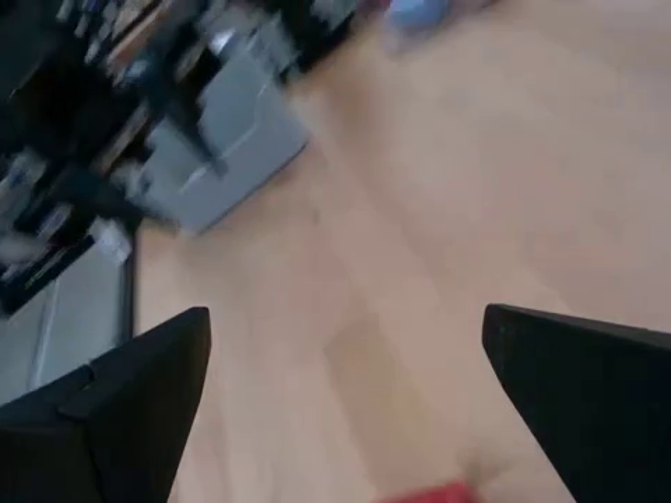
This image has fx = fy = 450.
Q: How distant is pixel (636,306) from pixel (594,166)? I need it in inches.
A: 3.9 in.
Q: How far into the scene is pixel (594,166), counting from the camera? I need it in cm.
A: 28.9 cm.
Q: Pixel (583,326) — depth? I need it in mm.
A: 84 mm.
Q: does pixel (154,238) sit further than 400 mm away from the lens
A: Yes.
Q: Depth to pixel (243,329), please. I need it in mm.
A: 379 mm.
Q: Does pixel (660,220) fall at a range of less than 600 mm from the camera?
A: Yes.
